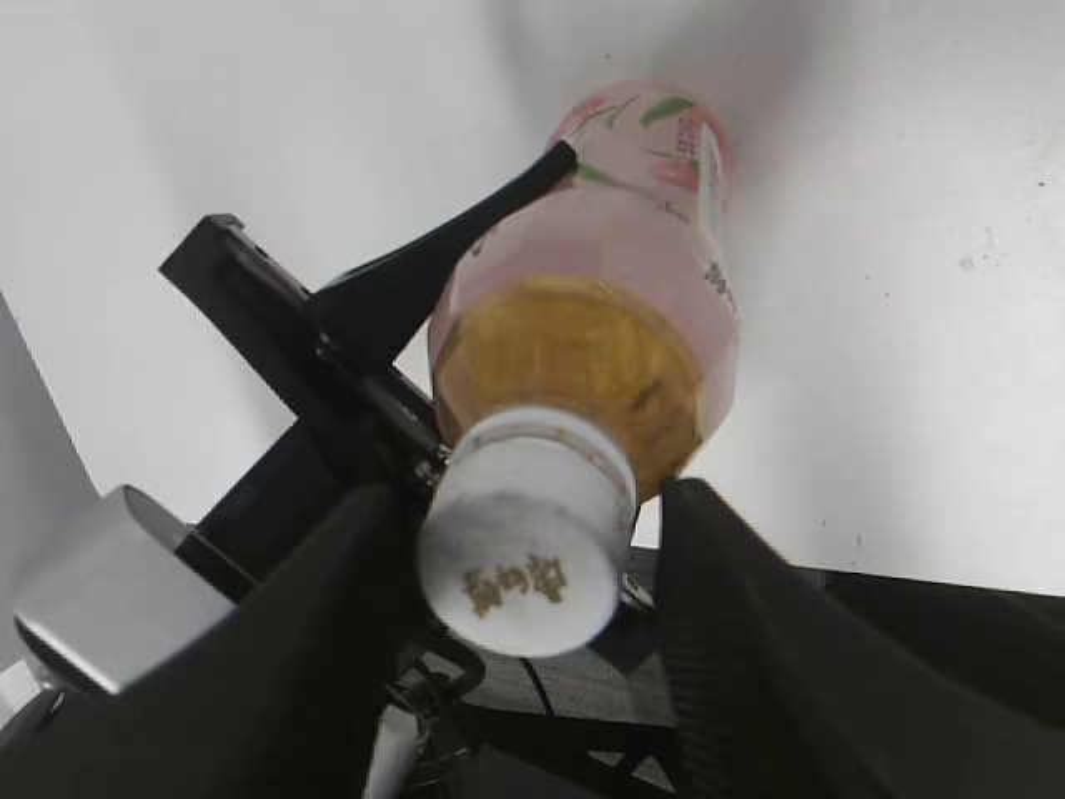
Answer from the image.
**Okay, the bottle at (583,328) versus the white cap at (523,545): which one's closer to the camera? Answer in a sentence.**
The white cap is closer to the camera.

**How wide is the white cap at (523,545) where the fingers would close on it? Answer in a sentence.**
My estimate is 26mm.

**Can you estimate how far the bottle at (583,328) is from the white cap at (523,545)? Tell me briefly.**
Straight line: 39mm.

